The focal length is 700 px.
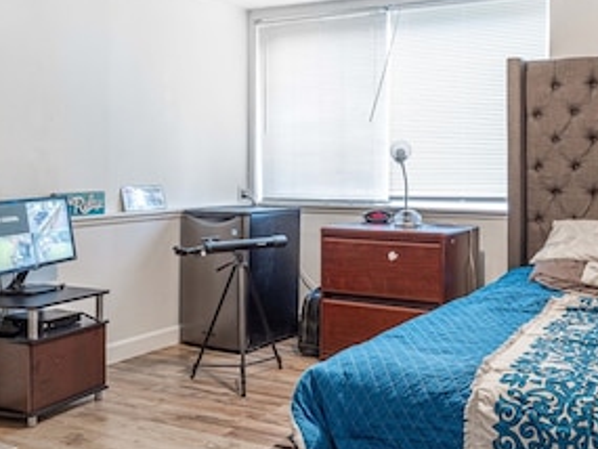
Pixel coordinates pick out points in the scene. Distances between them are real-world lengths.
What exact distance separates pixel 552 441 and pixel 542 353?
1.15 feet

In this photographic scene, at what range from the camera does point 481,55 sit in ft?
13.2

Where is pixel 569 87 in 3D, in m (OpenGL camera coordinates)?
(1.40, 0.72, -3.41)

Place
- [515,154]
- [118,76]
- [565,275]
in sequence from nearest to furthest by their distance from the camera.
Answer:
[565,275] → [515,154] → [118,76]

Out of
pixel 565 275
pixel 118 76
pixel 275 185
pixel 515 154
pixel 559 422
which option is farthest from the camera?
pixel 275 185

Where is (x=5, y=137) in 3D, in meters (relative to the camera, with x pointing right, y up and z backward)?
(-1.42, 0.44, -3.73)

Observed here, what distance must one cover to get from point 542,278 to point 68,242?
2.36 metres

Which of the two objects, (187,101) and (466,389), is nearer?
(466,389)

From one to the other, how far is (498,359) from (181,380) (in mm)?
2415

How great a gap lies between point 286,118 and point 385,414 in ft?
10.9

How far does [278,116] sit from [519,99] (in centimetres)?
194

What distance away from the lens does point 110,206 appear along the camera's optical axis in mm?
4235

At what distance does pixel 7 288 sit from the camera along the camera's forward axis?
3621 millimetres

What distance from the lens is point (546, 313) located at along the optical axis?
236 centimetres

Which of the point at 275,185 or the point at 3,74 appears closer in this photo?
the point at 3,74

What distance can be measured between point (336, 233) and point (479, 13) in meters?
1.59

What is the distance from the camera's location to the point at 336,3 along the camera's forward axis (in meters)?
4.61

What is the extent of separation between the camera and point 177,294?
4685 mm

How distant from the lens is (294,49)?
4.86m

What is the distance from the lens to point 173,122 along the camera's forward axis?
4576 mm

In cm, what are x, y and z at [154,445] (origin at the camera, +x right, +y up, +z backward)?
(-57, -90, -307)

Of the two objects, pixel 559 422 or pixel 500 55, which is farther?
pixel 500 55

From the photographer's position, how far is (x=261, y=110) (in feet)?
16.6
